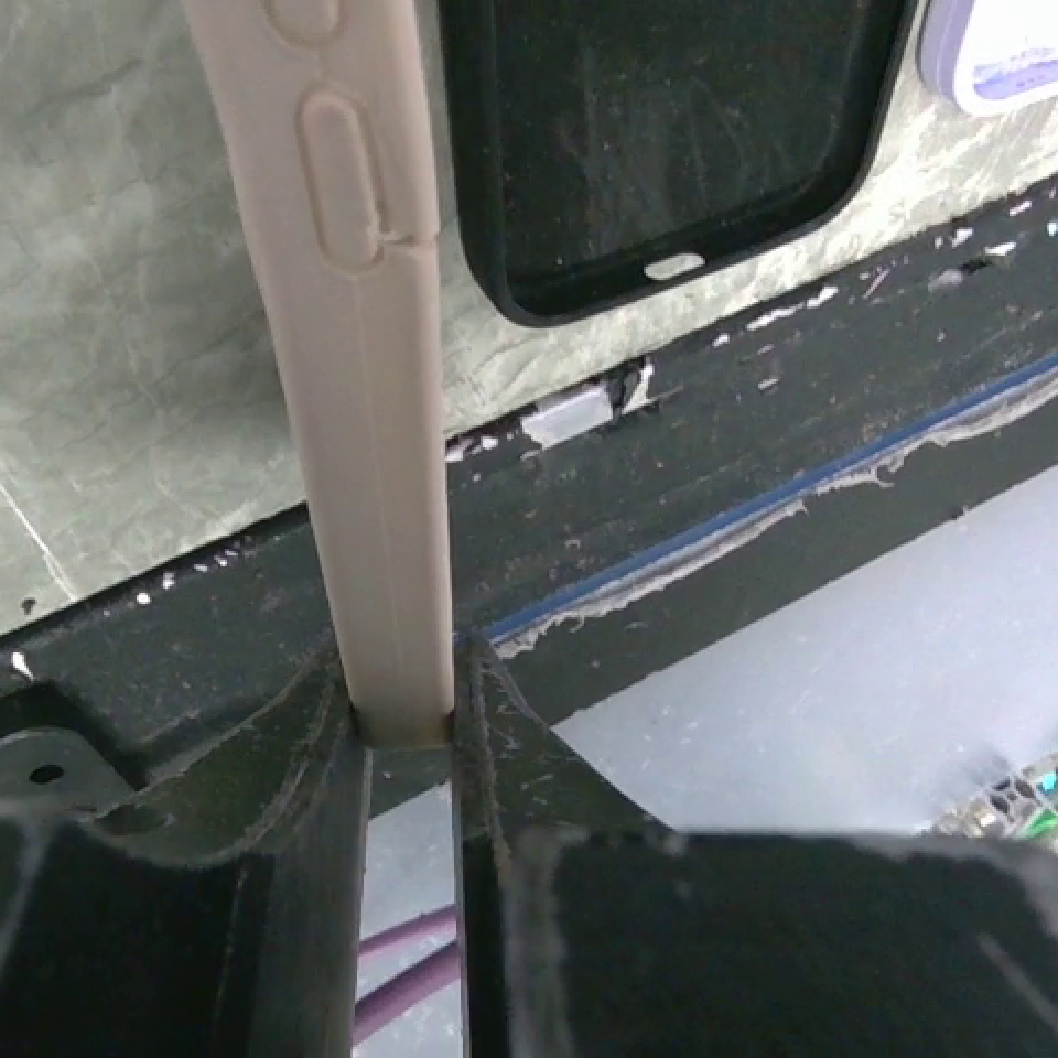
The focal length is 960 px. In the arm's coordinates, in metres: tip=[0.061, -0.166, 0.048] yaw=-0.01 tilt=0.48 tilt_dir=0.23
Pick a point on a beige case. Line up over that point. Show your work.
Beige case: at (314, 60)
Going straight down, the gripper lands at: (319, 479)
Error right in the image ~ -0.018 m
Error up in the image ~ 0.098 m
Image right, in the arm's axes = (cos(yaw), sin(yaw)) = (cos(-0.01), sin(-0.01)) = (1.000, -0.010)
Image up, in the arm's axes = (-sin(yaw), cos(yaw)) = (0.010, 1.000)
Move = error right * image right + error up * image up = -0.018 * (1.000, -0.010) + 0.098 * (0.010, 1.000) = (-0.017, 0.098) m
Target = tip + move = (0.061, -0.166) + (-0.017, 0.098) = (0.044, -0.068) m
Length of the move = sqrt((-0.017)**2 + 0.098**2) = 0.099 m
Lined up before moving (within 0.02 m)? 0.099 >= 0.02, so no
